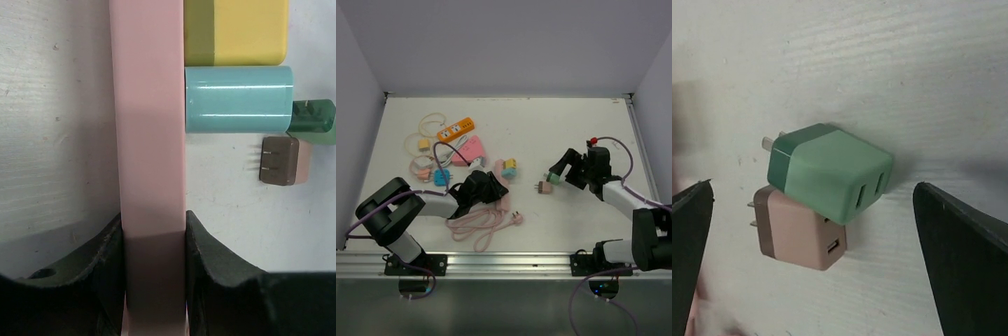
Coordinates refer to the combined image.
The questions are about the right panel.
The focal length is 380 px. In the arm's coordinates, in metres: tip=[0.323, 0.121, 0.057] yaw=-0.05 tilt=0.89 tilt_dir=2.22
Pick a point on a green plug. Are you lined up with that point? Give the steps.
Green plug: at (832, 170)
Where the gripper would land if lowered straight down: (828, 184)
Gap right in the picture ≈ 0.001 m
Gap up in the picture ≈ 0.006 m
Picture right, in the arm's axes = (cos(yaw), sin(yaw)) = (cos(-0.05), sin(-0.05)) = (0.999, -0.050)
Picture up, in the arm's axes = (-sin(yaw), cos(yaw)) = (0.050, 0.999)
Move = gap right · picture right + gap up · picture up = 0.001 · (0.999, -0.050) + 0.006 · (0.050, 0.999) = (0.001, 0.006) m
Goal = tip + move = (0.323, 0.121) + (0.001, 0.006) = (0.324, 0.127) m
Length of the move = √(0.001² + 0.006²) = 0.006 m
Lined up (within 0.02 m)? 0.006 < 0.02, so yes
